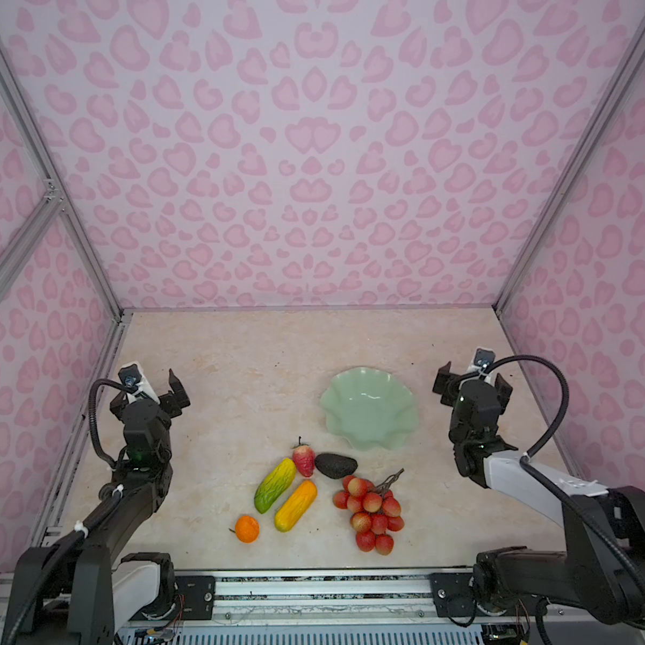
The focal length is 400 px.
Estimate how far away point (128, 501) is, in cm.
56.0
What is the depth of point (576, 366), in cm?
97.3
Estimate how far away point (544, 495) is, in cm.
52.7
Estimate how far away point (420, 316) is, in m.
1.22
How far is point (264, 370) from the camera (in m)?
1.09
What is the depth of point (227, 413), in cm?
101.3
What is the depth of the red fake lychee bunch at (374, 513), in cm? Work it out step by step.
Actual size ≈ 10.6 cm
Opposite edges: (352, 526), (397, 500)
Size in the image = √((397 − 352)² + (526 − 500)²) = 52 px
Distance = focal length × actual size ÷ size in the image = 400 × 10.6 ÷ 52 = 81.5 cm
